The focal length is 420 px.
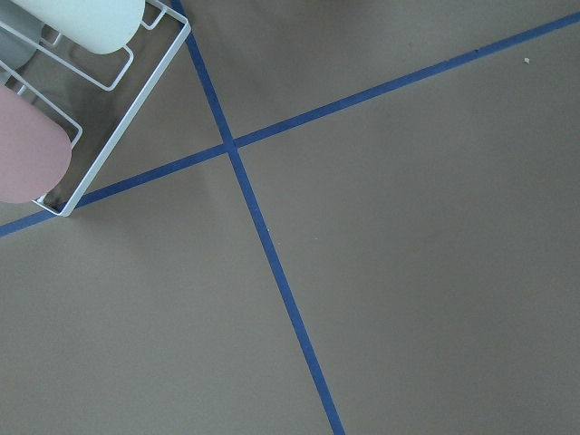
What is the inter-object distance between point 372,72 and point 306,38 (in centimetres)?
7.4

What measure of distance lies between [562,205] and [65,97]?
19.57 inches

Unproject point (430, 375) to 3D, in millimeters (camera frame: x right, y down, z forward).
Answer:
(132, 146, 395)

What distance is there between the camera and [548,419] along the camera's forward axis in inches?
15.47

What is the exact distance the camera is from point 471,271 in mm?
404

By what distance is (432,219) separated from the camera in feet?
1.338

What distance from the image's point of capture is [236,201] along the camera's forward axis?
16.01 inches

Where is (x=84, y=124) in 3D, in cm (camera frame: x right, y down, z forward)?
(-20.0, -9.3, 40.9)

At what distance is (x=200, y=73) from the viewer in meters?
0.417

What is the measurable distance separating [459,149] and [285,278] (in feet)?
0.695

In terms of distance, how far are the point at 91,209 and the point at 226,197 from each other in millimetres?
129

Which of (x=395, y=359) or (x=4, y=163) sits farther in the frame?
(x=395, y=359)

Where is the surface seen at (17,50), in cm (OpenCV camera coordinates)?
(-21.6, -13.5, 33.2)

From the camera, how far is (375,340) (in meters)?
0.397

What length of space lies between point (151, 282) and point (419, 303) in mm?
254

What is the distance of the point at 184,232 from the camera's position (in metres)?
0.403

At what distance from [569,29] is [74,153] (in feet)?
1.675

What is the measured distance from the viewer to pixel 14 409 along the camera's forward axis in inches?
15.20

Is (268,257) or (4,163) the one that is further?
(268,257)

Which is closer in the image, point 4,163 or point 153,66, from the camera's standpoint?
point 4,163

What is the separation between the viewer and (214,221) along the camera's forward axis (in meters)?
0.405
